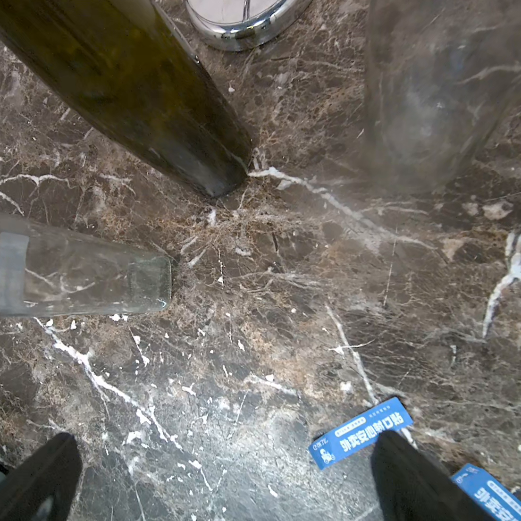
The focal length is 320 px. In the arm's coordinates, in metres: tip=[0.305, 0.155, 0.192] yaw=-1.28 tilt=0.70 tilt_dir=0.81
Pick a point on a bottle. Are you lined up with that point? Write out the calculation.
Bottle: pixel (96, 40)
Going straight down, the gripper lands at: (313, 363)
Offset right in the picture: about -0.065 m
Offset up in the picture: about 0.151 m
Picture right, in the arm's axes = (cos(yaw), sin(yaw)) = (cos(-1.28), sin(-1.28)) = (0.287, -0.958)
Picture up, in the arm's axes = (-sin(yaw), cos(yaw)) = (0.958, 0.287)
Move = offset right * picture right + offset up * picture up = -0.065 * (0.287, -0.958) + 0.151 * (0.958, 0.287) = (0.126, 0.106) m
Goal = tip + move = (0.305, 0.155) + (0.126, 0.106) = (0.431, 0.261) m
Length of the move = sqrt(0.126^2 + 0.106^2) = 0.165 m
Lined up (within 0.02 m)? 0.165 >= 0.02, so no
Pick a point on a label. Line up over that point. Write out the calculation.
Label: pixel (357, 433)
Going straight down, the gripper lands at: (313, 363)
Offset right in the picture: about 0.031 m
Offset up in the picture: about -0.048 m
Picture right, in the arm's axes = (cos(yaw), sin(yaw)) = (cos(-1.28), sin(-1.28)) = (0.287, -0.958)
Picture up, in the arm's axes = (-sin(yaw), cos(yaw)) = (0.958, 0.287)
Move = offset right * picture right + offset up * picture up = 0.031 * (0.287, -0.958) + (-0.048) * (0.958, 0.287) = (-0.037, -0.043) m
Goal = tip + move = (0.305, 0.155) + (-0.037, -0.043) = (0.268, 0.112) m
Length of the move = sqrt((-0.037)^2 + (-0.043)^2) = 0.057 m
Lined up already (within 0.02 m)? 0.057 >= 0.02, so no
